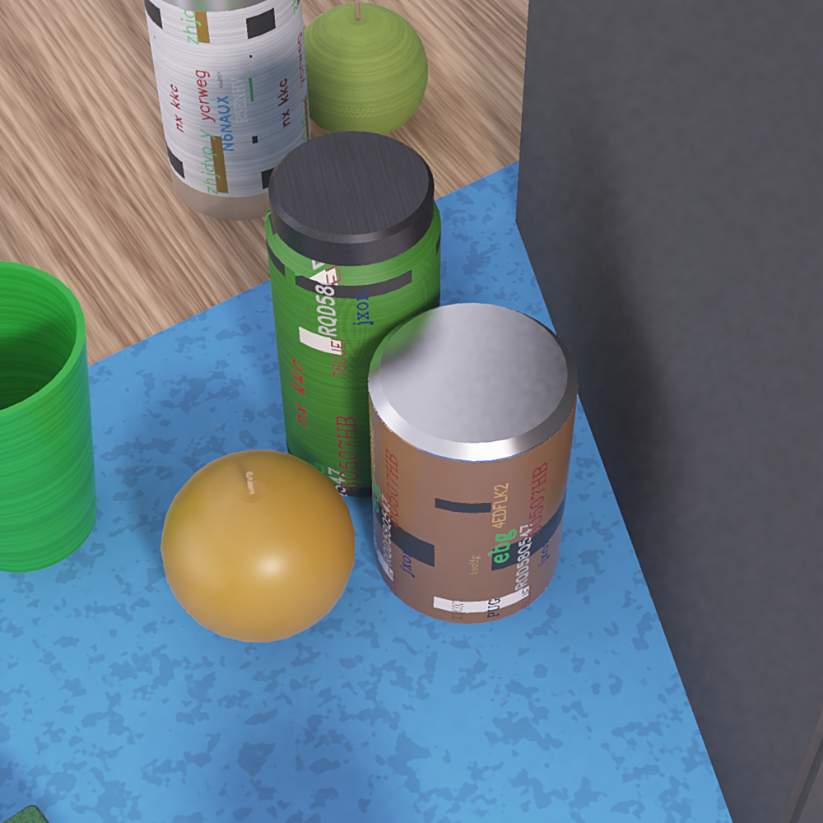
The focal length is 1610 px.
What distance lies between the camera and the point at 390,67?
0.772m

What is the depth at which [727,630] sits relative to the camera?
1.781ft

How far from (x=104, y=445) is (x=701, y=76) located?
1.048ft

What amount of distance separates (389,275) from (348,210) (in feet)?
0.089

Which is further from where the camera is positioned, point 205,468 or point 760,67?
point 205,468

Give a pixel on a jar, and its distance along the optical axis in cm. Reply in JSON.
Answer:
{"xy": [345, 285], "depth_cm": 56.7}

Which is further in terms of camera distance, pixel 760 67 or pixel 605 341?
pixel 605 341

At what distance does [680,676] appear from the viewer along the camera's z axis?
0.611m

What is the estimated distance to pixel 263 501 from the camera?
22.93 inches

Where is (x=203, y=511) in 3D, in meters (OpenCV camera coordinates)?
(-0.075, 0.036, 0.584)

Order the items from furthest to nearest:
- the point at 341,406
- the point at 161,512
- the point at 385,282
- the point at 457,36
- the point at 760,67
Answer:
1. the point at 457,36
2. the point at 161,512
3. the point at 341,406
4. the point at 385,282
5. the point at 760,67

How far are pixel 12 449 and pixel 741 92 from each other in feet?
0.932

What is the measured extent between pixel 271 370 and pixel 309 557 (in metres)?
0.152

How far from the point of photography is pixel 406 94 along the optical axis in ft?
2.566

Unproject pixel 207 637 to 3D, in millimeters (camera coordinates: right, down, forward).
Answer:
(-79, 87, 624)

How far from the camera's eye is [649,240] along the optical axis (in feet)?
1.840

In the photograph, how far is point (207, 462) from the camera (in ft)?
2.231

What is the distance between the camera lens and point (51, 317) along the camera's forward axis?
2.009 ft
